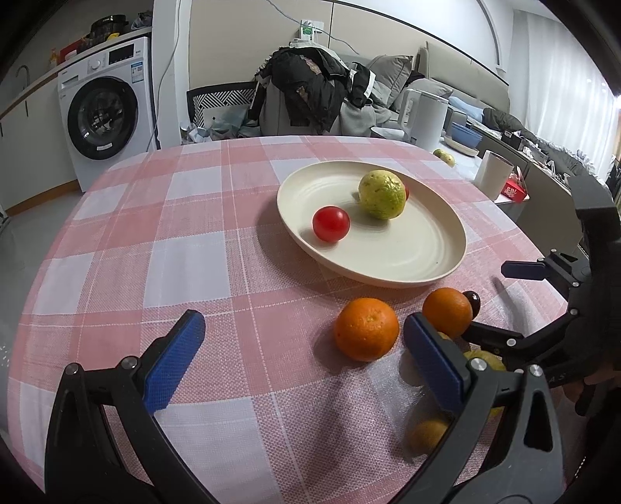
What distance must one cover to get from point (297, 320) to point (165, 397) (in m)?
0.12

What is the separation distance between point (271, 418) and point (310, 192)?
0.25 m

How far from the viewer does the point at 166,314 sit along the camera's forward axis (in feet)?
0.56

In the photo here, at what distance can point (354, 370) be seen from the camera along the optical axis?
0.15 m

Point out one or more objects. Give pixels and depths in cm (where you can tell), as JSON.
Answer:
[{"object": "plate", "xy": [407, 248], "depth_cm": 24.8}, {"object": "washing machine", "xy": [104, 116]}]

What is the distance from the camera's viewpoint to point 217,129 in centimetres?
159.6

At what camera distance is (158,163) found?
374 millimetres

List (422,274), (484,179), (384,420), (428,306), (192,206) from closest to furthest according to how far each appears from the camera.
1. (384,420)
2. (428,306)
3. (422,274)
4. (192,206)
5. (484,179)

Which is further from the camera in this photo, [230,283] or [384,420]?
[230,283]

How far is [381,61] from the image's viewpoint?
4.404 feet

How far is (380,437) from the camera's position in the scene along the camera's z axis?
11.4 cm

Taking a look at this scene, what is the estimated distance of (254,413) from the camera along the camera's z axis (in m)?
0.12

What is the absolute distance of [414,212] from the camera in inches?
11.79

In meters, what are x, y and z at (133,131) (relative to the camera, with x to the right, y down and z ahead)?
(-1.008, -0.664, 1.020)

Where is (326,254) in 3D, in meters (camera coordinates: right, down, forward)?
(0.021, 0.010, 0.230)

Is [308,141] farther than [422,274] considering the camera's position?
Yes

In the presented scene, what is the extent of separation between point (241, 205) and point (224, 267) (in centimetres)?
10.1

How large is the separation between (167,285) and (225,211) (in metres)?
0.12
